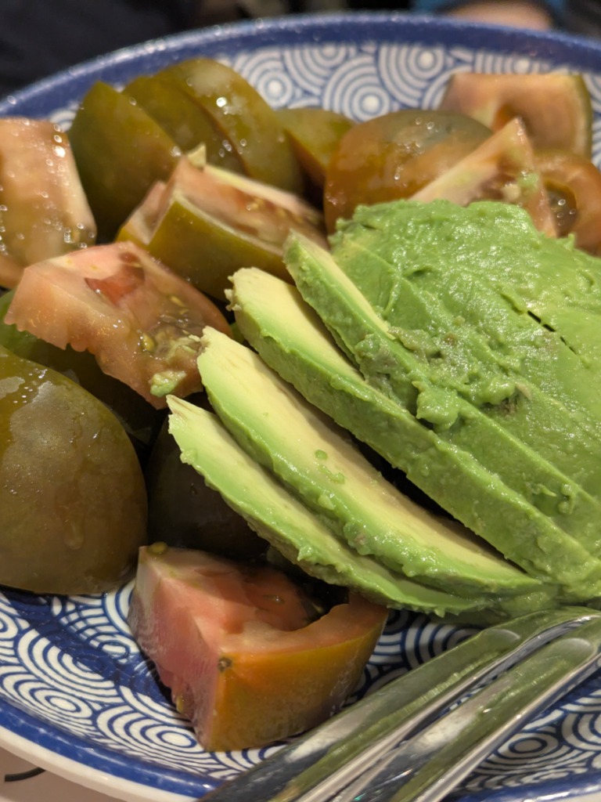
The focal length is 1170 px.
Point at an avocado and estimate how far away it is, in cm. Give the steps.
Pixel: (345, 478)
Endpoints: (198, 360), (512, 594)
Apparent size = √((512 - 198)² + (594 - 360)²) = 392 px
Real size ≈ 7.4 cm
Depth = focal length · real size / apparent size = 1170 · 7.4 / 392 = 22.1 cm
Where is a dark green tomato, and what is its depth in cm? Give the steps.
Pixel: (396, 157)
Endpoints: (324, 191), (474, 121)
Apparent size = √((474 - 324)² + (191 - 121)²) = 166 px
Real size ≈ 4.1 cm
Depth = focal length · real size / apparent size = 1170 · 4.1 / 166 = 28.9 cm
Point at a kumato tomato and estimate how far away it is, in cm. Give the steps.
Pixel: (246, 644)
Endpoints: (131, 601), (353, 688)
Apparent size = √((353 - 131)² + (688 - 601)²) = 238 px
Real size ≈ 4.5 cm
Depth = focal length · real size / apparent size = 1170 · 4.5 / 238 = 22.1 cm
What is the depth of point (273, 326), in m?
0.23
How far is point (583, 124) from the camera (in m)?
0.33
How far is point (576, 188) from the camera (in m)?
0.29
